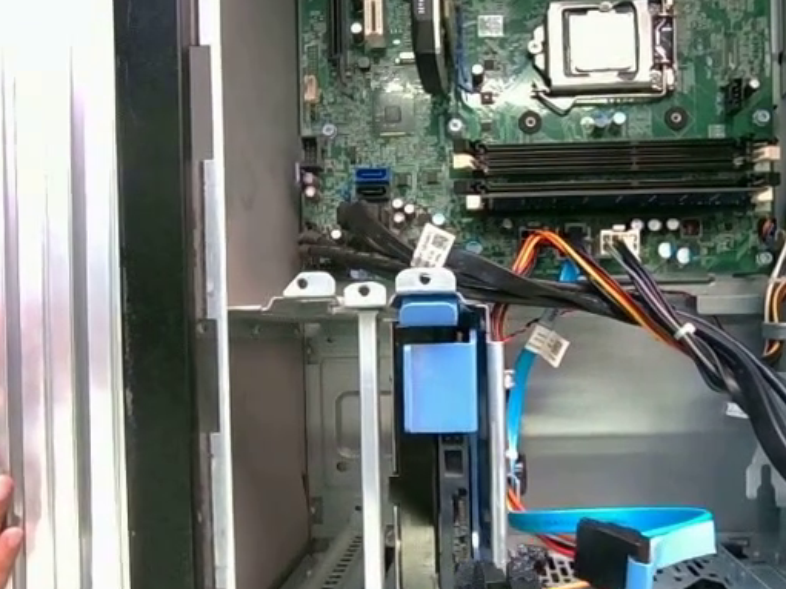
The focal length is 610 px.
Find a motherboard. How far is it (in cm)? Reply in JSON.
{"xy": [492, 106], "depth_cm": 31.6}
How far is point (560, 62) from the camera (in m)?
0.310
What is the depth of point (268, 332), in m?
0.272
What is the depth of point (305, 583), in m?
0.256
